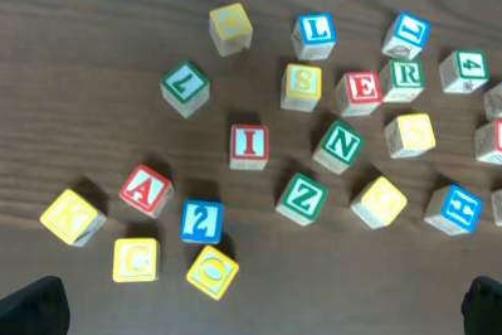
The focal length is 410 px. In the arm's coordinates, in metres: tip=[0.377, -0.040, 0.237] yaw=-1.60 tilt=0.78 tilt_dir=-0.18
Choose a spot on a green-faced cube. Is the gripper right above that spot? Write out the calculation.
Green-faced cube: pixel (300, 205)
Where the gripper would land: (217, 291)
Gap right in the image ≈ 0.062 m
Gap up in the image ≈ 0.065 m
Image right, in the arm's axes = (cos(yaw), sin(yaw)) = (cos(-1.60), sin(-1.60)) = (-0.029, -1.000)
Image up, in the arm's axes = (-sin(yaw), cos(yaw)) = (1.000, -0.029)
Move = gap right * image right + gap up * image up = 0.062 * (-0.029, -1.000) + 0.065 * (1.000, -0.029) = (0.063, -0.064) m
New position = tip + move = (0.377, -0.040) + (0.063, -0.064) = (0.440, -0.104) m
Distance to move = sqrt(0.063^2 + (-0.064)^2) = 0.090 m
Lined up (within 0.02 m)? 0.090 >= 0.02, so no
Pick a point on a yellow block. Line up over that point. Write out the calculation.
Yellow block: pixel (213, 271)
Where the gripper would land: (217, 291)
Gap right in the image ≈ -0.003 m
Gap up in the image ≈ 0.015 m
Image right, in the arm's axes = (cos(yaw), sin(yaw)) = (cos(-1.60), sin(-1.60)) = (-0.029, -1.000)
Image up, in the arm's axes = (-sin(yaw), cos(yaw)) = (1.000, -0.029)
Move = gap right * image right + gap up * image up = -0.003 * (-0.029, -1.000) + 0.015 * (1.000, -0.029) = (0.015, 0.003) m
New position = tip + move = (0.377, -0.040) + (0.015, 0.003) = (0.392, -0.037) m
Distance to move = sqrt(0.015^2 + 0.003^2) = 0.015 m
Lined up before the move (within 0.02 m)? 0.015 < 0.02, so yes
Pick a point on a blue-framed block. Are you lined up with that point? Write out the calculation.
Blue-framed block: pixel (201, 217)
Where the gripper would land: (217, 291)
Gap right in the image ≈ -0.014 m
Gap up in the image ≈ 0.054 m
Image right, in the arm's axes = (cos(yaw), sin(yaw)) = (cos(-1.60), sin(-1.60)) = (-0.029, -1.000)
Image up, in the arm's axes = (-sin(yaw), cos(yaw)) = (1.000, -0.029)
Move = gap right * image right + gap up * image up = -0.014 * (-0.029, -1.000) + 0.054 * (1.000, -0.029) = (0.054, 0.012) m
New position = tip + move = (0.377, -0.040) + (0.054, 0.012) = (0.431, -0.028) m
Distance to move = sqrt(0.054^2 + 0.012^2) = 0.055 m
Lined up (within 0.02 m)? 0.055 >= 0.02, so no
